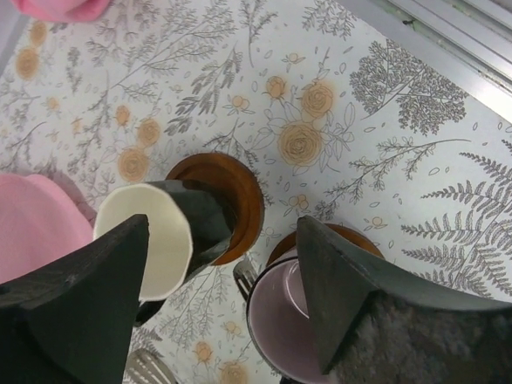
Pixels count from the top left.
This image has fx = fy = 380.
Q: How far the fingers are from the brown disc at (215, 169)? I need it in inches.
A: 8.2 inches in a straight line.
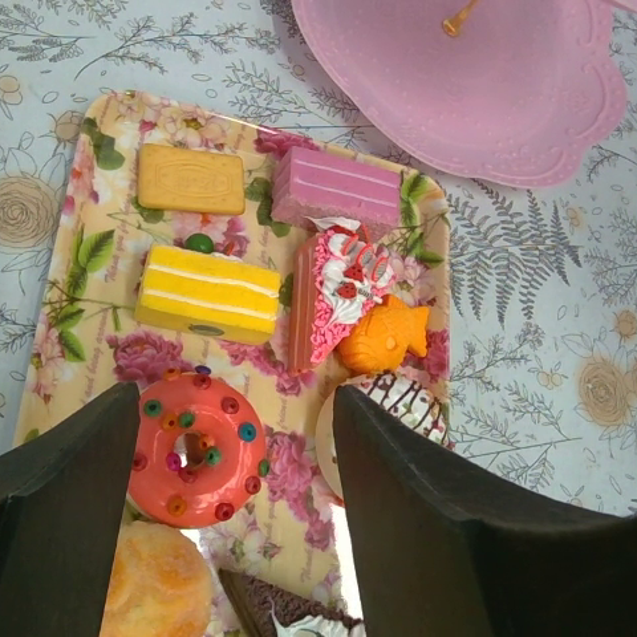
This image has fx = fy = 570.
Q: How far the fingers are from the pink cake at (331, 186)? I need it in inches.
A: 7.2 inches in a straight line.
